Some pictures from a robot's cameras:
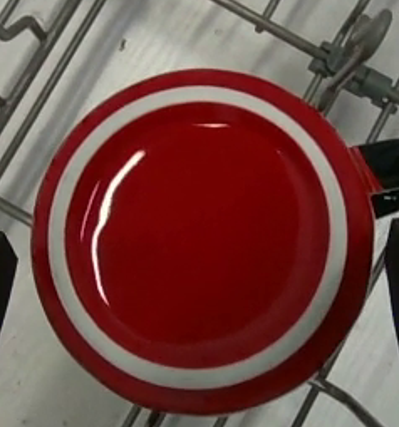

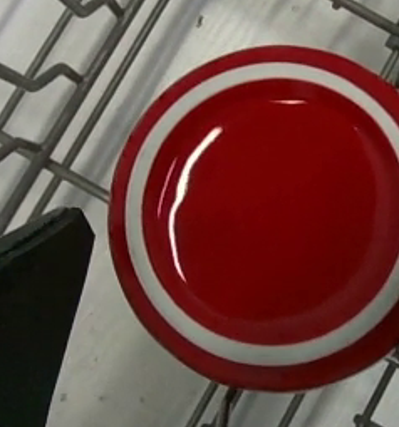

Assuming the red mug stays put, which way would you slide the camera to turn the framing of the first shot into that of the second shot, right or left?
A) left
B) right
A
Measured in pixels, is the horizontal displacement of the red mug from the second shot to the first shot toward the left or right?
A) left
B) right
A
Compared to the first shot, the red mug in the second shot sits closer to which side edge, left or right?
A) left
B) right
B
